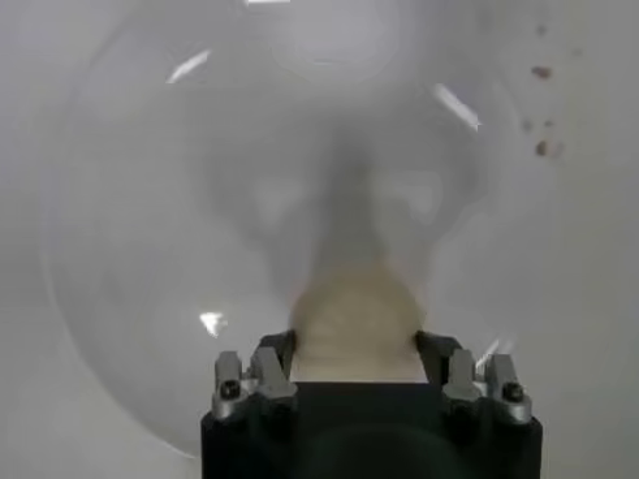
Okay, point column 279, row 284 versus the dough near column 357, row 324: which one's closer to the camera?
The dough near column 357, row 324
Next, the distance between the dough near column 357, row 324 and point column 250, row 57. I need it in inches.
7.0 inches
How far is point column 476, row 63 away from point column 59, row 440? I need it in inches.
14.8 inches
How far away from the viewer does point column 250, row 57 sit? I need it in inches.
10.7 inches
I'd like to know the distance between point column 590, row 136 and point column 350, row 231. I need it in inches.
7.5 inches
